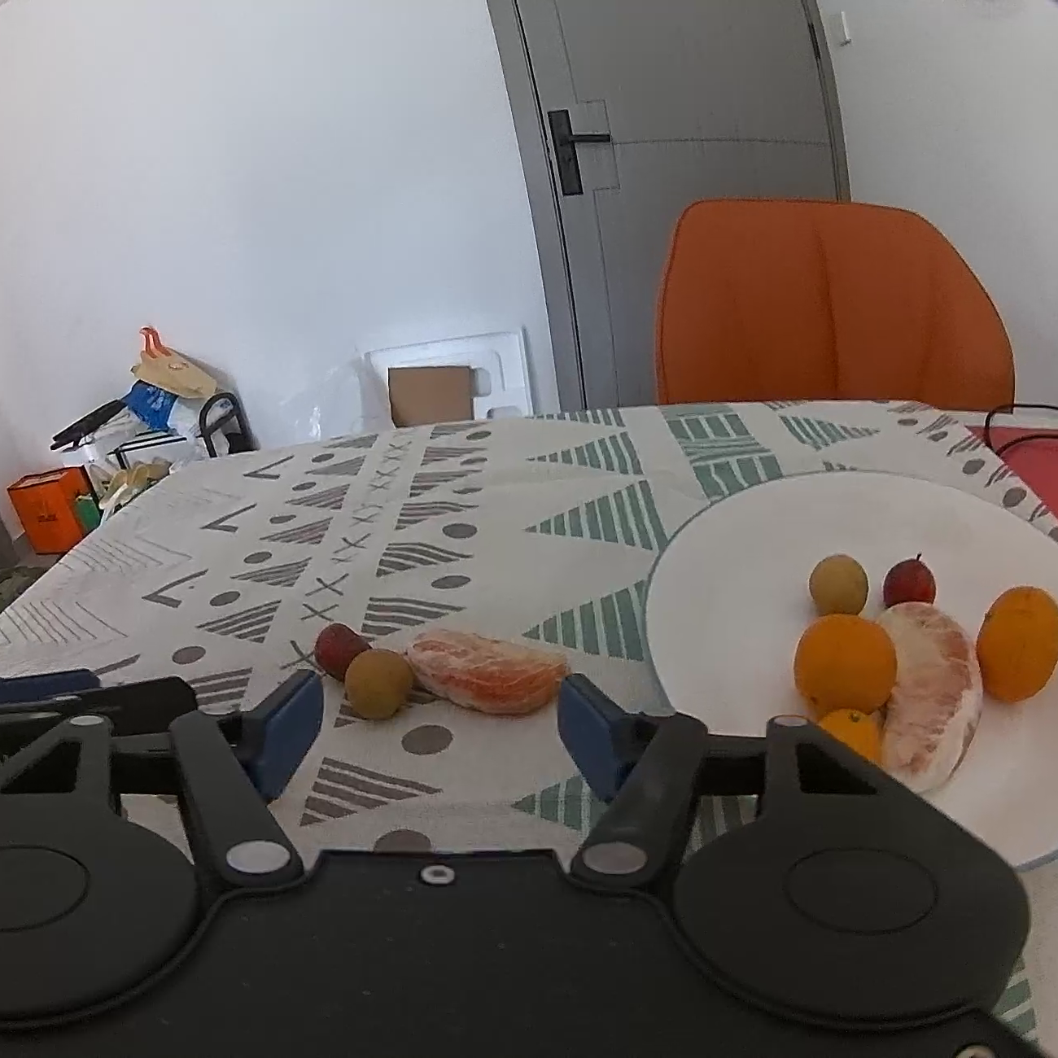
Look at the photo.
The range from the camera to the small dark red fruit at pixel (911, 582) is 7.4 inches.
For the olive-yellow fruit at pixel (378, 681), the width is 1.0 inches.
